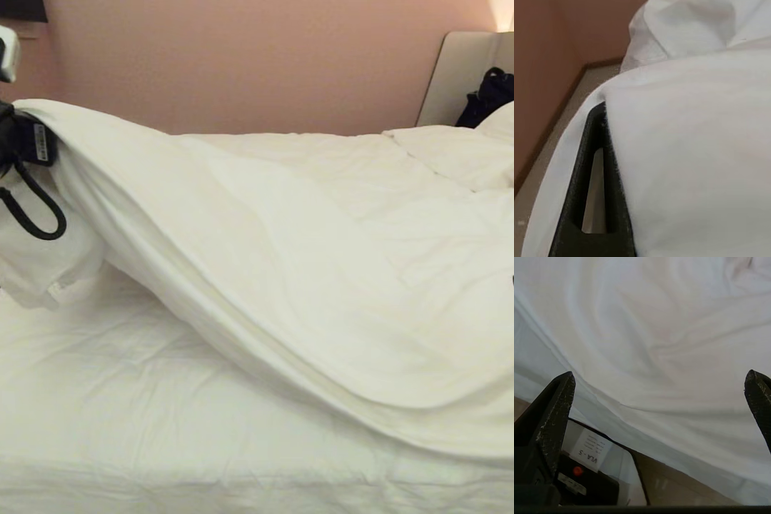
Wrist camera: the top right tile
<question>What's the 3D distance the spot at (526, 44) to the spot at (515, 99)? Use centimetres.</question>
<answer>27.2 cm.</answer>
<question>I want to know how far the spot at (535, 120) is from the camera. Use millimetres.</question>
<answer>1782 mm.</answer>
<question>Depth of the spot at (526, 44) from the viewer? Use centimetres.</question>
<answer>175.1 cm.</answer>
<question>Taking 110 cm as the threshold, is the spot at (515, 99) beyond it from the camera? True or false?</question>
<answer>True.</answer>
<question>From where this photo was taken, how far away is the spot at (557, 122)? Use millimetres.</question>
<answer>1940 mm.</answer>
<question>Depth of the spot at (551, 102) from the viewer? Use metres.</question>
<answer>1.935 m.</answer>
